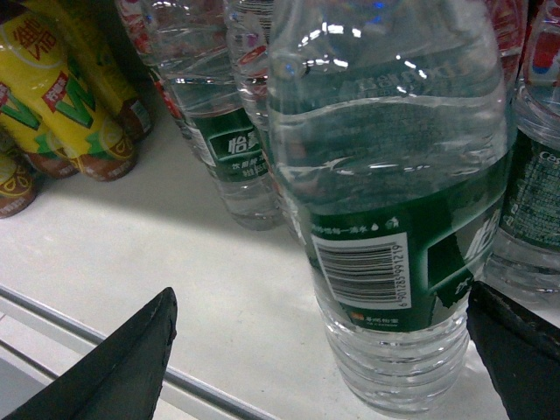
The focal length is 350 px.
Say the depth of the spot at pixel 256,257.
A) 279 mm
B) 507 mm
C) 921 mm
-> A
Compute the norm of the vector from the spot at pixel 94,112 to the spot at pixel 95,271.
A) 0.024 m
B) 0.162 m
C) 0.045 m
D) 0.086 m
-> B
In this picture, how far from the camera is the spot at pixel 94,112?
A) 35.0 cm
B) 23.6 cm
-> A
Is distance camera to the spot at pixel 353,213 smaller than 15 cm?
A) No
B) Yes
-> B
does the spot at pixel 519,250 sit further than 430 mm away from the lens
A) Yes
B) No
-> B
